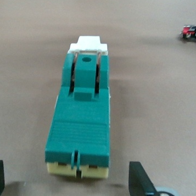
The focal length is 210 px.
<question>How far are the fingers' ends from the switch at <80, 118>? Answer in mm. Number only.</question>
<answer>45</answer>
